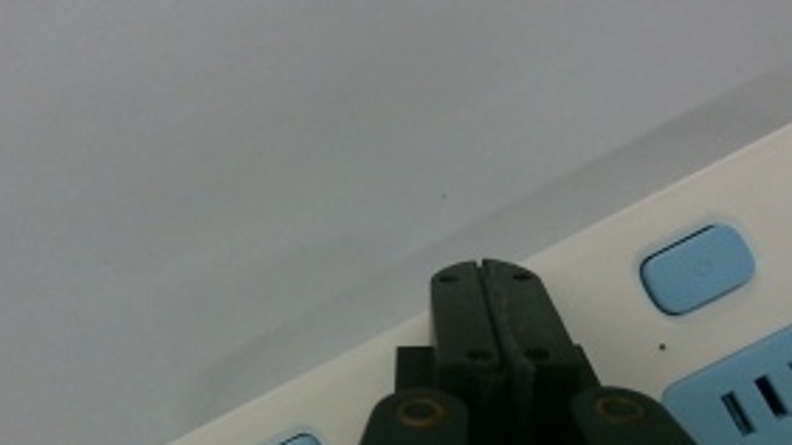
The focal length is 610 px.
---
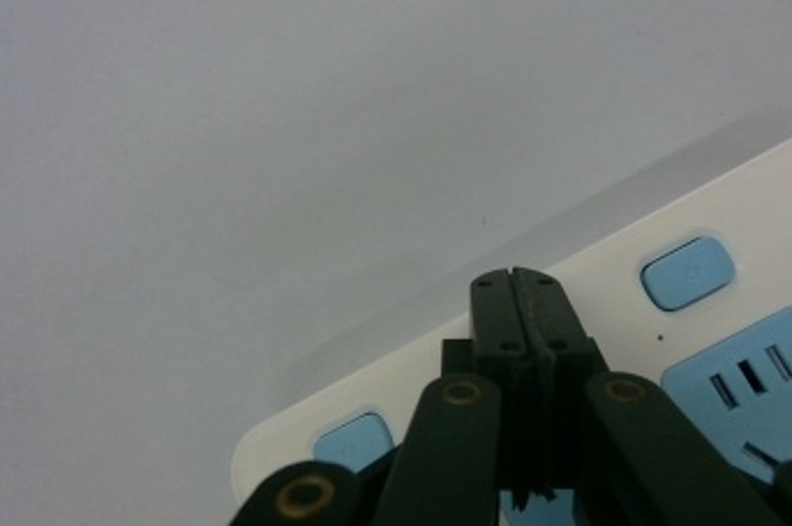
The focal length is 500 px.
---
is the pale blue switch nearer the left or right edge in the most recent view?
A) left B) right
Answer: B)
